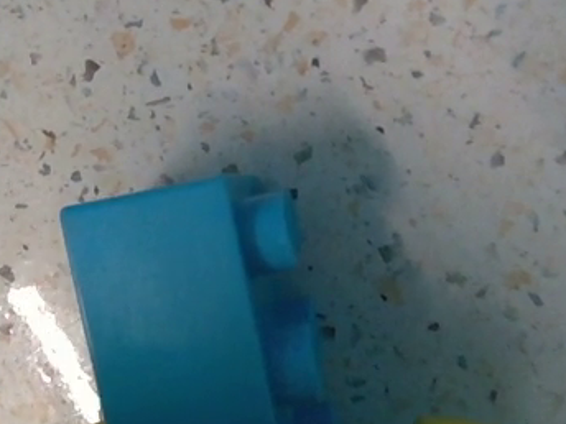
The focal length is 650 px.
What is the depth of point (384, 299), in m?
0.099
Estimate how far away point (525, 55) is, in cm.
9.5
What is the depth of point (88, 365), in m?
0.104
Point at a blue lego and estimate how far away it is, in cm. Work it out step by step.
Position in the image: (199, 324)
Edge pixels: (106, 422), (321, 380)
Size in pixels = √((321 − 106)² + (422 − 380)²) = 219 px
Actual size ≈ 2.5 cm
Depth = focal length × actual size ÷ size in pixels = 650 × 2.5 ÷ 219 = 7.4 cm
